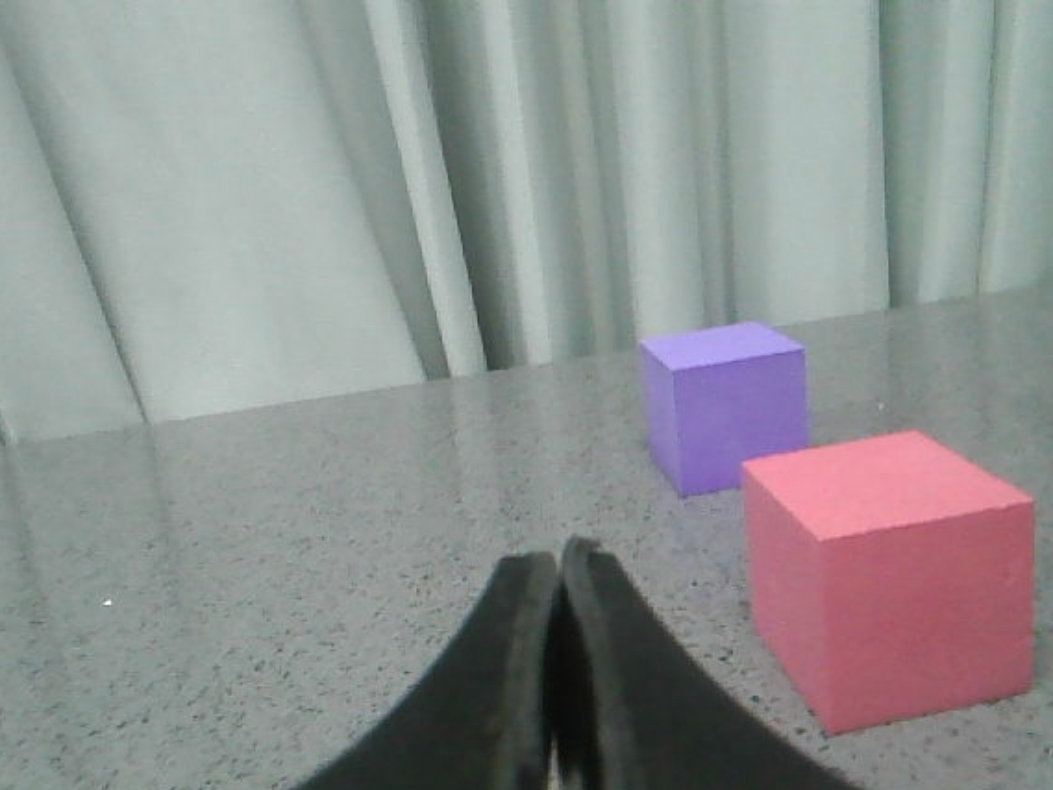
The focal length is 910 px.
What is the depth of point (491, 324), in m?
0.676
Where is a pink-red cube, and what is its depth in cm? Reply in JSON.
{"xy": [892, 550], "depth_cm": 23.5}
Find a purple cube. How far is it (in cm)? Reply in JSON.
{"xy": [724, 387], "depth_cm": 39.4}
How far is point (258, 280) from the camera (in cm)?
62.2
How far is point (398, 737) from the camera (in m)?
0.071
